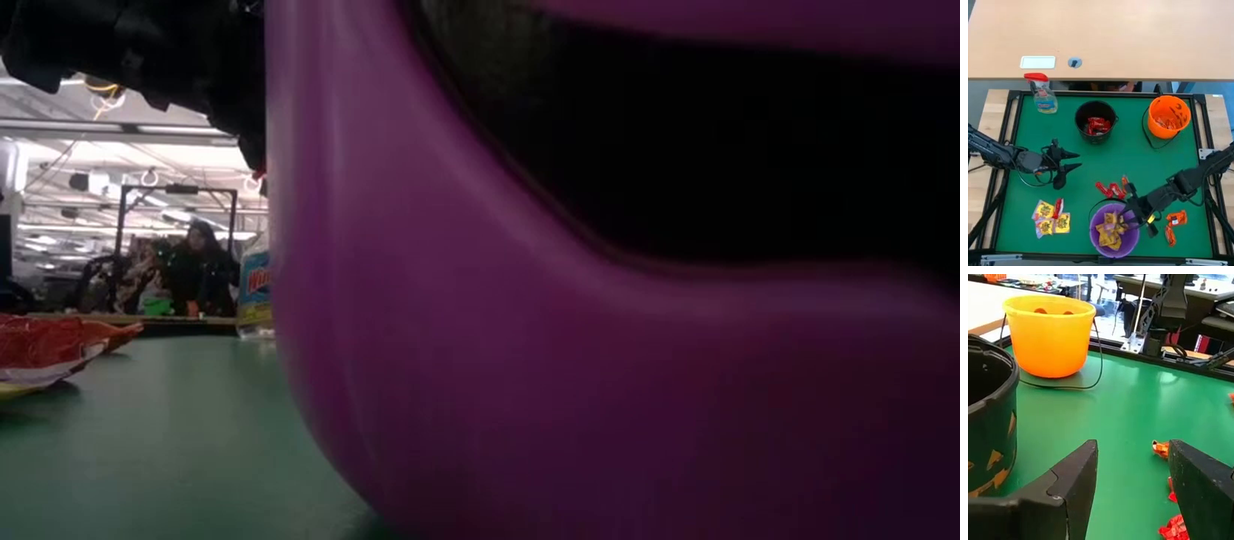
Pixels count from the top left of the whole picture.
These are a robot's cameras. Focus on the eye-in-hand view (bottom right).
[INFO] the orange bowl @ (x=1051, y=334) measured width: 14.9 cm
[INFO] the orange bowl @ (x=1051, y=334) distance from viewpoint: 41.6 cm
